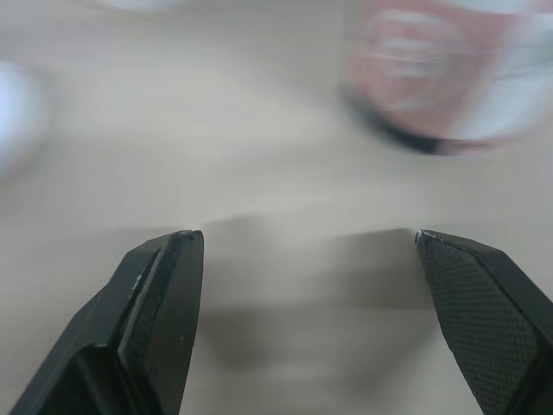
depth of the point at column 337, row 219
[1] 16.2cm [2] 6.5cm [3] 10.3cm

3

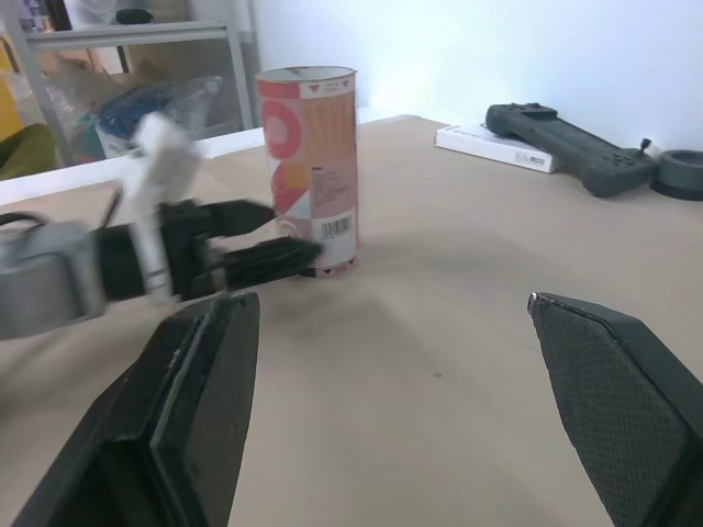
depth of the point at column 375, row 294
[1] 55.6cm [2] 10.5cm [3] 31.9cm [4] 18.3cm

3

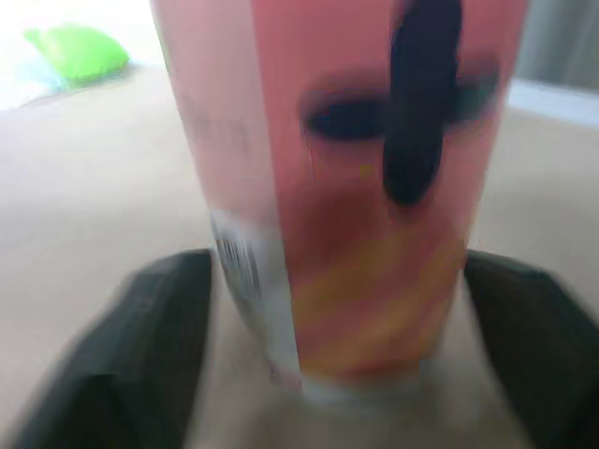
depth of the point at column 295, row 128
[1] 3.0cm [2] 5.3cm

2

